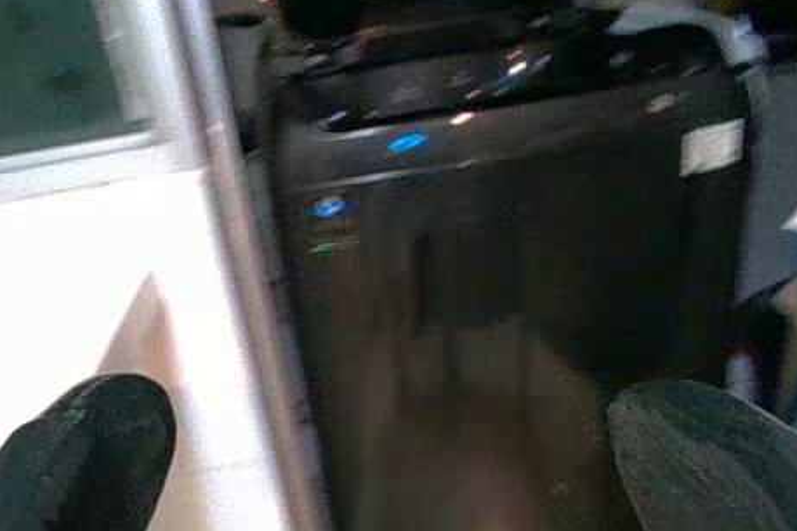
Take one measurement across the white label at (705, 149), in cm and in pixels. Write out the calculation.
Physical size ~ 6.2 cm
Edge pixels: (681, 154), (742, 142)
Apparent size = sqrt((742 - 681)**2 + (154 - 142)**2) = 62 px
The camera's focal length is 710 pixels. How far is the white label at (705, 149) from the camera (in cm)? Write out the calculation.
Distance from the camera = focal length * physical size / apparent size = 710 * 6.2 / 62 = 71.0 cm
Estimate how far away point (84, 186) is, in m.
0.560
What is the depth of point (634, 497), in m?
0.100
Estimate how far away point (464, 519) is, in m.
0.922
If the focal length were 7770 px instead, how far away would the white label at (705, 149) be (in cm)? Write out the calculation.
Distance from the camera = focal length * physical size / apparent size = 7770 * 6.2 / 62 = 777.0 cm
